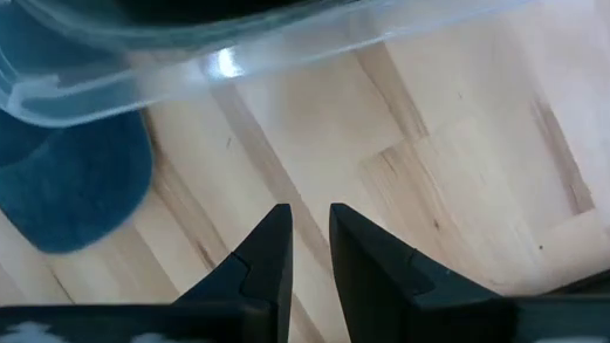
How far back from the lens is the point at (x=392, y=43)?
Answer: about 25.3 cm
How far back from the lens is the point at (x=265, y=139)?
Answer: about 27.6 cm
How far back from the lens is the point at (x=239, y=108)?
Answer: about 27.1 cm
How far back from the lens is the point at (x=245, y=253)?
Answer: about 7.5 cm
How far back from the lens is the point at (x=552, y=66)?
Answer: about 25.0 cm
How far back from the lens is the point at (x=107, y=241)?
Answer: about 30.7 cm
